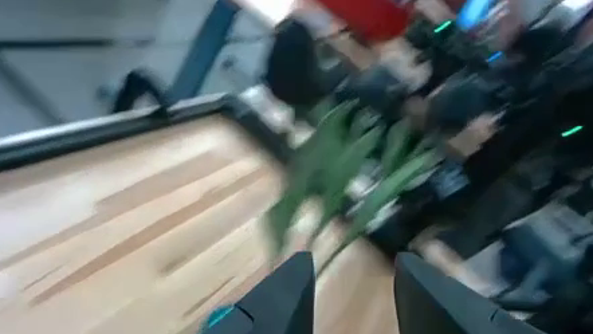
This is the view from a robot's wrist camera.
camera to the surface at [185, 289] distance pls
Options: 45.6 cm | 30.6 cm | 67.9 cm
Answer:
45.6 cm
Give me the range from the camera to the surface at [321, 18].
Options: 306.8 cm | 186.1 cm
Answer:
186.1 cm
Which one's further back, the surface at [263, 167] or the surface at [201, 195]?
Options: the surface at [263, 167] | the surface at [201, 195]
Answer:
the surface at [263, 167]
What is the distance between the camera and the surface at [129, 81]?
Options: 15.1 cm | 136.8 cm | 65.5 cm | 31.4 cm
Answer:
65.5 cm
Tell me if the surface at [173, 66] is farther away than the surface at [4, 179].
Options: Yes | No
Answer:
Yes
